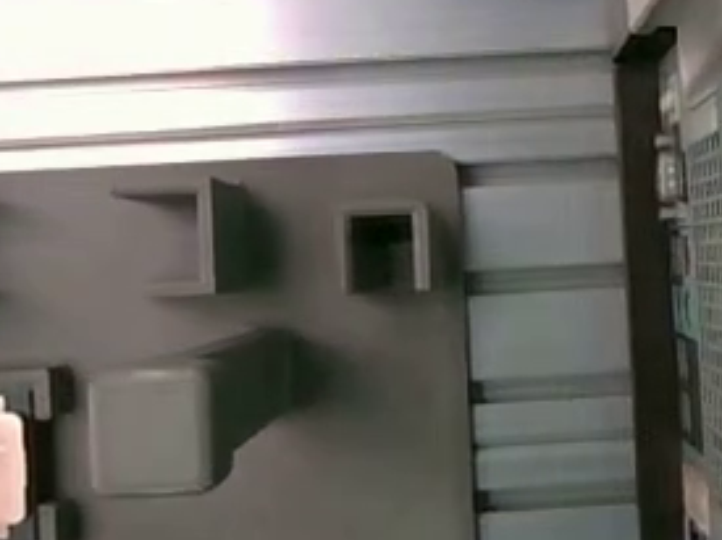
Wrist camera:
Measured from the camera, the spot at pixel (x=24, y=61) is 39.9 cm away.
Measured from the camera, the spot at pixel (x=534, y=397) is 37.8 cm away.
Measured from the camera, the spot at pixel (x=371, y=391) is 37.9 cm away.
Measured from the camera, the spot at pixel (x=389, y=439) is 37.9 cm away.
